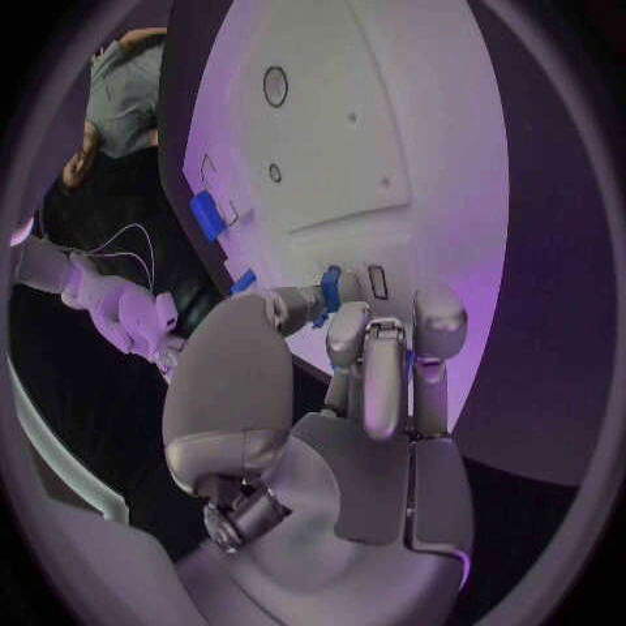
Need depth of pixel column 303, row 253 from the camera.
Its depth is about 16 centimeters.
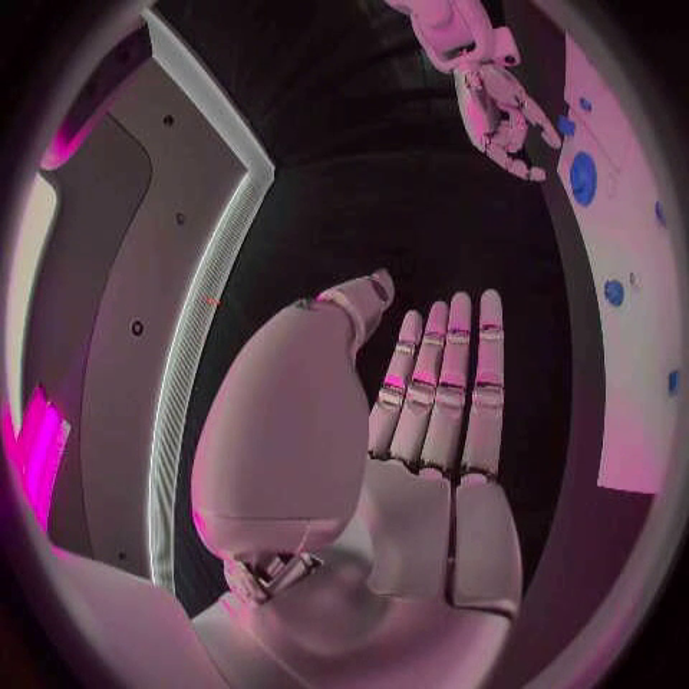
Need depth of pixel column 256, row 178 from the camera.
Its depth is about 125 centimeters.
